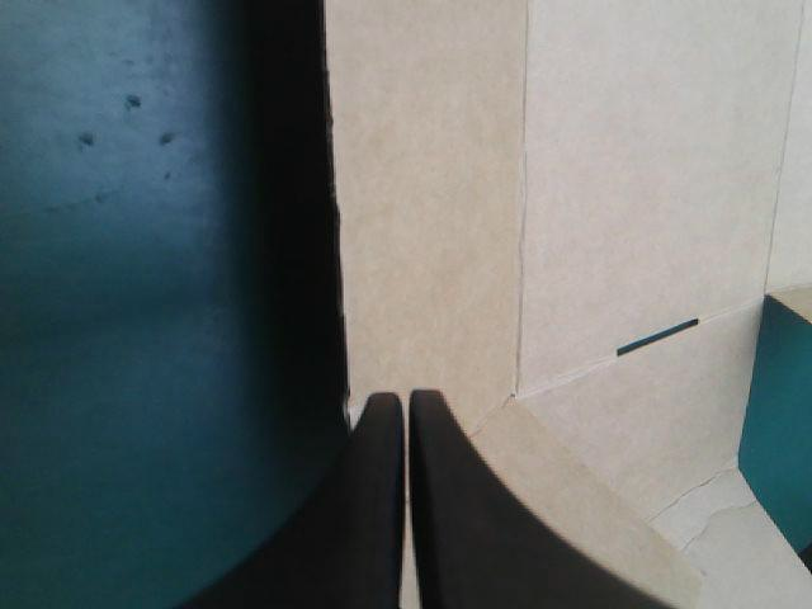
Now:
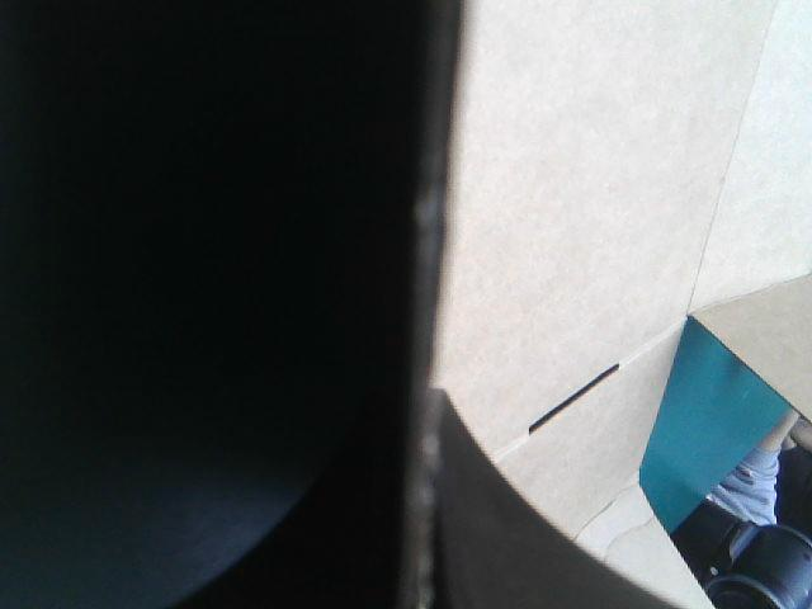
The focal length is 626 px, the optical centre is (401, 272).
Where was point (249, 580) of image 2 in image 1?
on the gripper
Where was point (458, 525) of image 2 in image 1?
on the gripper
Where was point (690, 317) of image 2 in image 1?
[769, 297]
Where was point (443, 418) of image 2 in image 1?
on the gripper
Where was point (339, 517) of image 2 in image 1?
on the gripper
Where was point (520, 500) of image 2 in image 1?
on the gripper
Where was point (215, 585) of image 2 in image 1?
on the gripper
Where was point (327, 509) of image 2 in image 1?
on the gripper
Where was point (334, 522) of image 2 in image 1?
on the gripper
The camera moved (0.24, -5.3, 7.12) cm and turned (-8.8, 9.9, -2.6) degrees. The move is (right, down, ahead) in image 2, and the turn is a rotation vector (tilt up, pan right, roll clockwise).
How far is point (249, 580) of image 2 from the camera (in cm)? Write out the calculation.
Match in image 1: it moves with the camera, so can't triangulate
Estimated depth: about 6.3 cm
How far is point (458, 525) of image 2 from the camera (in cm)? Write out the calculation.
Match in image 1: it moves with the camera, so can't triangulate
Estimated depth: about 7.3 cm
